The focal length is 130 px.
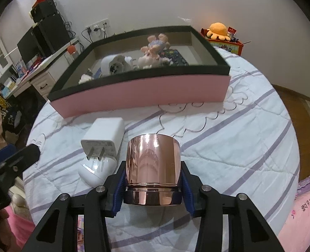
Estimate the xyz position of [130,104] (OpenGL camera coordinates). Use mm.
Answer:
(-35, 31, -181)

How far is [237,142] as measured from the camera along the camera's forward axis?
131 millimetres

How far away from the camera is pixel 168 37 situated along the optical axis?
28.5 centimetres

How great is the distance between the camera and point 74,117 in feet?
0.641

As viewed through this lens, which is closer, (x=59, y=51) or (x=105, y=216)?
(x=105, y=216)

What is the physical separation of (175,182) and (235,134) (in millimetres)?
103

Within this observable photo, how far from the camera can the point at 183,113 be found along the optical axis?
16.6 cm

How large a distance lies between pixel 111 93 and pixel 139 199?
0.137m

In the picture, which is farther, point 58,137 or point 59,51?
point 59,51

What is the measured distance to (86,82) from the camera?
0.148m

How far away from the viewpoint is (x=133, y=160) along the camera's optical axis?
93mm

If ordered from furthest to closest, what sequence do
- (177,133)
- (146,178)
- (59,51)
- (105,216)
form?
(59,51) > (177,133) > (146,178) > (105,216)

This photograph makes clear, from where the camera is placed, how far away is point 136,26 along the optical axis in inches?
34.20

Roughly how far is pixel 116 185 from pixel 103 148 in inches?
2.14

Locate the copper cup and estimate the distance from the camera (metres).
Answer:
(153,164), 0.087 metres

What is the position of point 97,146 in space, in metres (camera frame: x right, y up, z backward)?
(-0.060, -0.021, -0.123)

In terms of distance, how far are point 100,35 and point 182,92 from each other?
1229 millimetres

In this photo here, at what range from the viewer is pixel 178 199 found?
0.082 meters
